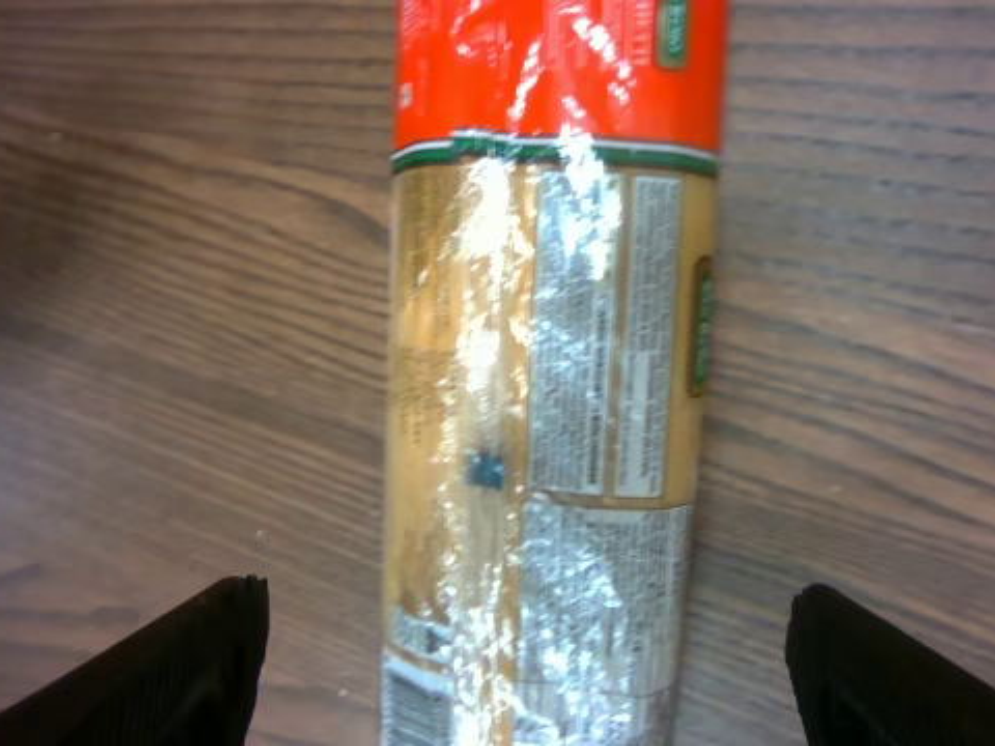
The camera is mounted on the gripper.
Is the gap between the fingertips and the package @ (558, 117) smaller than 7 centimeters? no
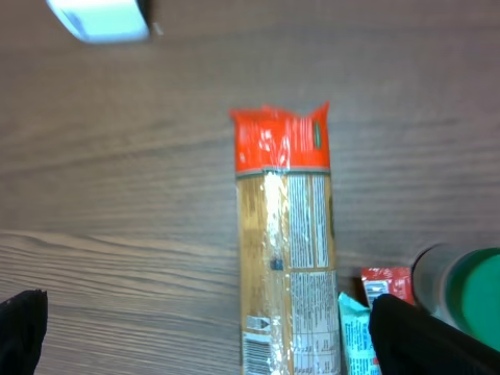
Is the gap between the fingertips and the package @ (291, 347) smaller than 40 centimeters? yes
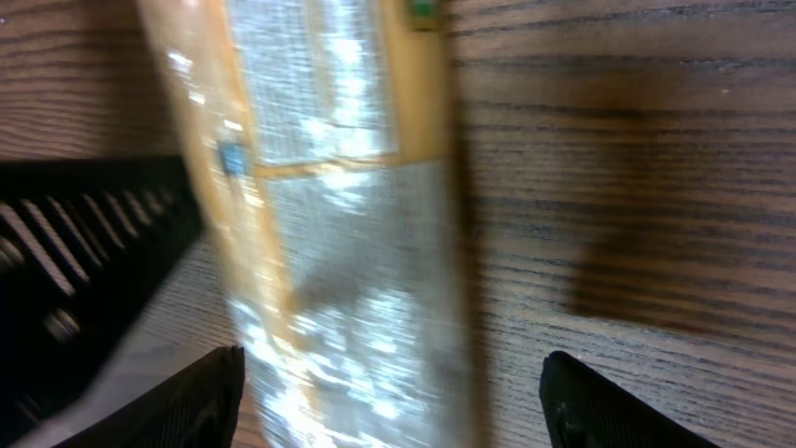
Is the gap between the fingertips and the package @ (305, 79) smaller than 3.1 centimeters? no
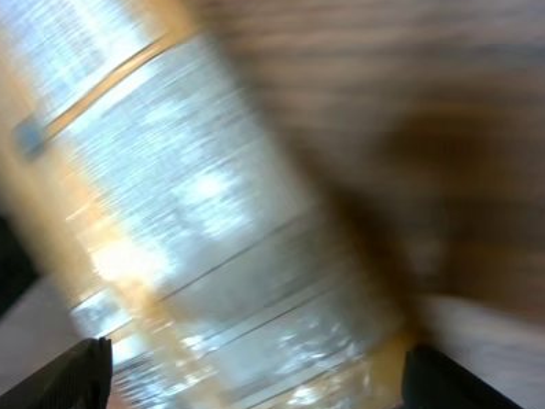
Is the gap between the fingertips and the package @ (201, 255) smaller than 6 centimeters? yes
